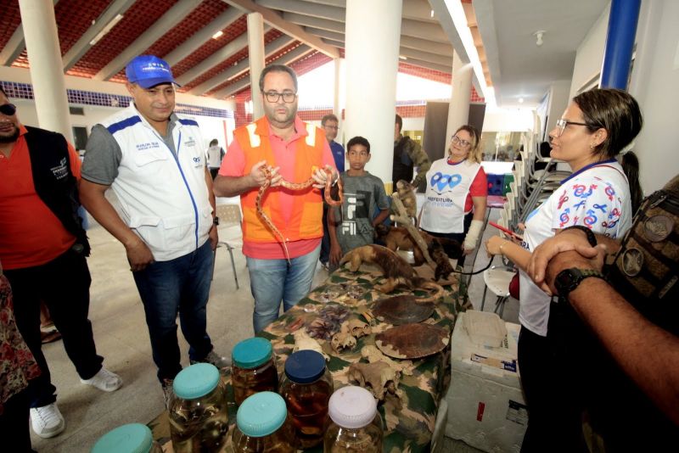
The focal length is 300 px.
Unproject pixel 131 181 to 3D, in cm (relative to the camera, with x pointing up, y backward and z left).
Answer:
(24, -166, 114)

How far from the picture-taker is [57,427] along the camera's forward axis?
185 centimetres

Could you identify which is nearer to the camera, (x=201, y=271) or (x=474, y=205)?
(x=201, y=271)

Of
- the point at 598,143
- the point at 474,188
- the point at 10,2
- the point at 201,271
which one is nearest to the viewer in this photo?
the point at 598,143

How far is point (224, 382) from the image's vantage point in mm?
1013

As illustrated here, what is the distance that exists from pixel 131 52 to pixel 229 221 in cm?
1201

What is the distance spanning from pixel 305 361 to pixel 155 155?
1474 mm

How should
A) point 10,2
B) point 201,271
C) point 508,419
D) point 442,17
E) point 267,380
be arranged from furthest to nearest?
point 10,2 > point 442,17 > point 201,271 > point 508,419 > point 267,380

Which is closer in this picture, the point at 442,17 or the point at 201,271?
the point at 201,271

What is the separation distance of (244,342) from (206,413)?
0.19 m

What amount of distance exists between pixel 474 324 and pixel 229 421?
1.43m

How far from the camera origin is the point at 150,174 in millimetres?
1664

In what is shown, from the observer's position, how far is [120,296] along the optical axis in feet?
11.8

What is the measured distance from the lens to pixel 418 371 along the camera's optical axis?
1.11 meters

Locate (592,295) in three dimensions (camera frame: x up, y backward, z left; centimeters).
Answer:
(-14, -63, -53)

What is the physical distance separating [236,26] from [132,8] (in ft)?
12.5

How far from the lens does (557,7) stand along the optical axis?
371 cm

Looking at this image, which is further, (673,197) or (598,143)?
(598,143)

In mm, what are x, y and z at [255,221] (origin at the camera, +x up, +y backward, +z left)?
(28, -1845, 512)

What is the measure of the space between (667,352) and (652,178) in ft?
7.20

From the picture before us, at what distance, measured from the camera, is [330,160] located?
2025 mm

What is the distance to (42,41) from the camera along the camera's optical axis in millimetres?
5684

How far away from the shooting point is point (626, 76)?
2.52 metres
